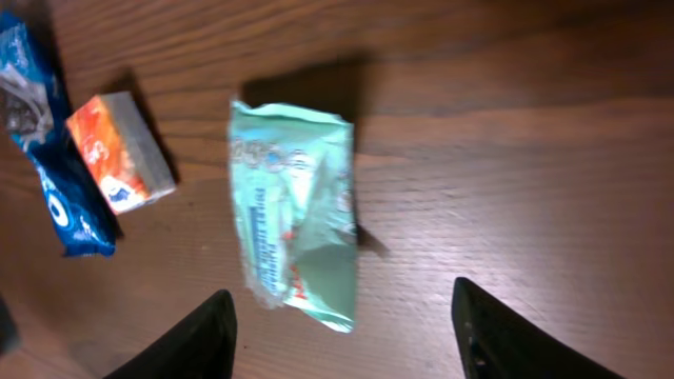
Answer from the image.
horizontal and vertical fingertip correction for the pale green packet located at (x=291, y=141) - left: 1.9 centimeters, then up: 2.7 centimeters
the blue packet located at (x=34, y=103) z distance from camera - 24.5 centimeters
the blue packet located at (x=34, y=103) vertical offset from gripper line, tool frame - up: 2.5 centimeters
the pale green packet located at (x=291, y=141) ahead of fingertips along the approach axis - 7.5 centimeters
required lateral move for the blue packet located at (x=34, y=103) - left
